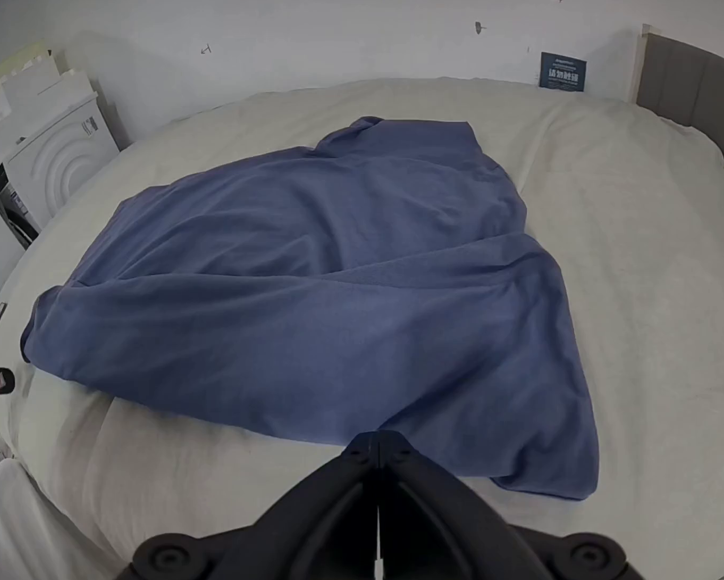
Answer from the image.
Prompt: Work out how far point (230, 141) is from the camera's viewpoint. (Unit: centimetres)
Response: 54.4

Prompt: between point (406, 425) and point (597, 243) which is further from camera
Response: point (597, 243)

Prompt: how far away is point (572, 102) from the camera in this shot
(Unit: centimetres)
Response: 52.2

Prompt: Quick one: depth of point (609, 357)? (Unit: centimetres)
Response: 15.8

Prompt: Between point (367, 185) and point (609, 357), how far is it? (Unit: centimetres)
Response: 26.7

